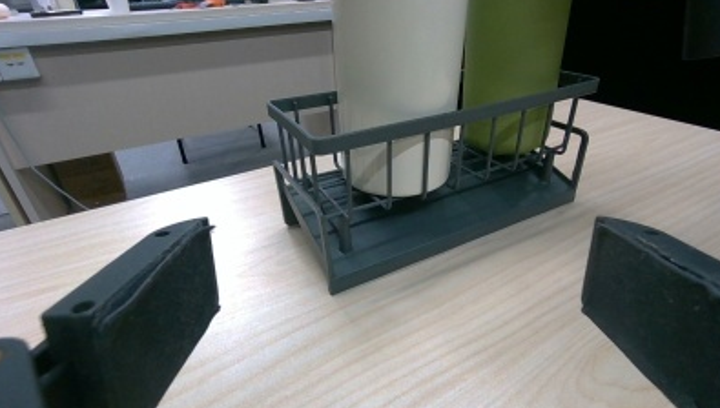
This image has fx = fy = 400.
### Compare the surface at (214, 184) with the bottle seen at (514, 66): which one is closer to the camera?
The bottle seen at (514, 66)

### Depth reading at the tumbler seen at (396, 84)?
21.9 cm

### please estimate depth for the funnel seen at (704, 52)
No funnel in this image

